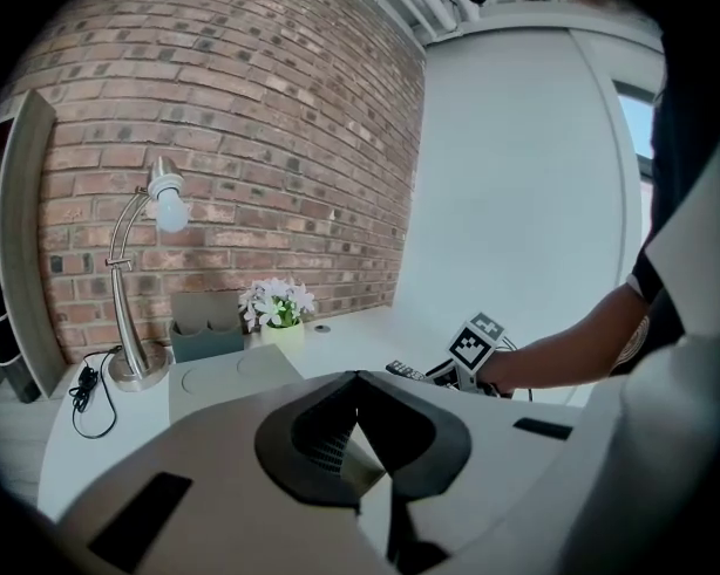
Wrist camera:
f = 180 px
Pixel <432, 185> appears at a camera distance of 0.87 m.
Relative to the camera, pixel <269, 150> sits at a depth of 0.38 m.
Between pixel <252, 135> and pixel <361, 191>, the distance is 0.44 m.
Pixel <350, 295> sits 0.78 m from the camera.
The distance of pixel <269, 150> from pixel <372, 322> is about 0.72 m.
